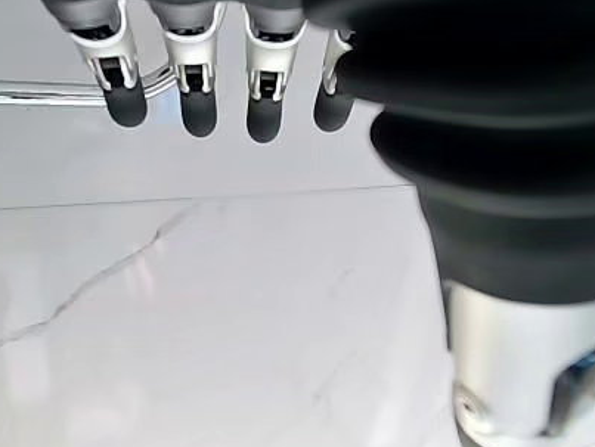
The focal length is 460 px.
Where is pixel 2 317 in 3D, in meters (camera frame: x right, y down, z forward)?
(-0.341, 0.109, 0.506)

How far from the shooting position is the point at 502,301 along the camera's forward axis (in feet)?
0.219

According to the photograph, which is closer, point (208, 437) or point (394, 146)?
point (394, 146)

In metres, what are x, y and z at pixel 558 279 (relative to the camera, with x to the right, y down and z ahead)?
(0.035, 0.007, 0.063)

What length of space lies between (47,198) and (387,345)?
591 millimetres

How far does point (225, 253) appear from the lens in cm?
60.7

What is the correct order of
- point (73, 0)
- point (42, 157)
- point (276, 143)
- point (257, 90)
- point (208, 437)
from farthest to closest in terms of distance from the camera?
point (208, 437) > point (276, 143) > point (42, 157) > point (257, 90) > point (73, 0)

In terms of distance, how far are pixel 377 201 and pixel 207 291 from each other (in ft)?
0.914

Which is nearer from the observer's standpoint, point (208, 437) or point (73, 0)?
point (73, 0)

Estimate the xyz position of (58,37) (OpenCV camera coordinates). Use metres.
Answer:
(-0.234, -0.182, 0.435)

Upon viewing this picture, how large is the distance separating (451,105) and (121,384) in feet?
2.153

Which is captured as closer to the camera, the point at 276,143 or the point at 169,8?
the point at 169,8

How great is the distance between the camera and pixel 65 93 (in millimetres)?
391

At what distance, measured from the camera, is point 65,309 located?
1.762 ft

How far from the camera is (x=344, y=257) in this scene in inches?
27.29

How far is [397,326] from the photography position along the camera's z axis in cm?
80.3

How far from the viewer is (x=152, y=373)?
62.7 centimetres

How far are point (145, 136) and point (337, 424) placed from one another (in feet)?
2.026

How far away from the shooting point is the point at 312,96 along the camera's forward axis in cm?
57.3

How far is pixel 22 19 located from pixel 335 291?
0.524m

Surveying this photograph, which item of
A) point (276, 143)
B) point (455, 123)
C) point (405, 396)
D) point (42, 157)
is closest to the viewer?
point (455, 123)

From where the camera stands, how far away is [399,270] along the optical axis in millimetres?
754
